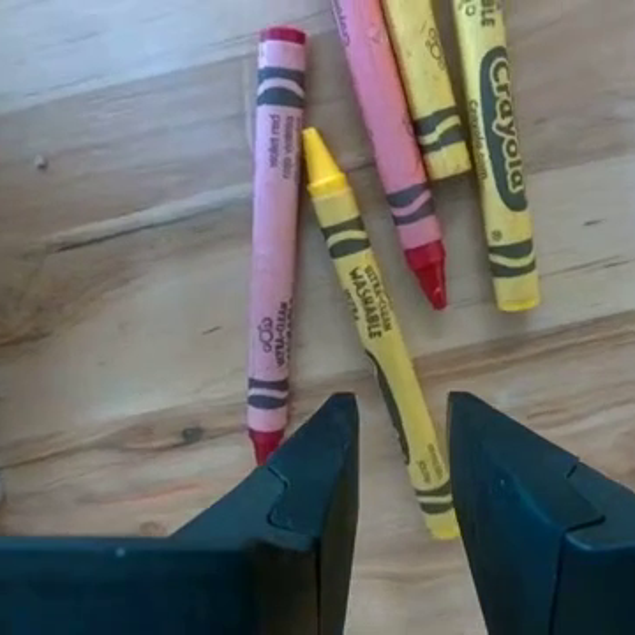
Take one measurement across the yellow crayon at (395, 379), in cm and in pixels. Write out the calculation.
Real span ≈ 9.4 cm
Opposite edges: (308, 128), (451, 538)
Apparent span = sqrt((451 - 308)^2 + (538 - 128)^2) = 434 px
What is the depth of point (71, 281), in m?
0.12
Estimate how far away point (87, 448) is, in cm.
13.6
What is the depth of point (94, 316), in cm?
12.6
